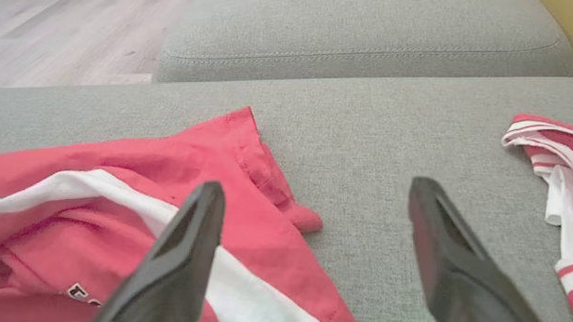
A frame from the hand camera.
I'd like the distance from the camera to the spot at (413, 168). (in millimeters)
288 millimeters
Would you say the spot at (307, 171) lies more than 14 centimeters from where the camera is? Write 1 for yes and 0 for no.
1
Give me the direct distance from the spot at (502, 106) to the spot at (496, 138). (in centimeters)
5.5 centimeters
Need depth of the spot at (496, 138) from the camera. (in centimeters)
31.2 centimeters
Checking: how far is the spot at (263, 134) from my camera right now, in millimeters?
332 millimeters
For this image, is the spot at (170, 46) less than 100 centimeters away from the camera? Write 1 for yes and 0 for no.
1
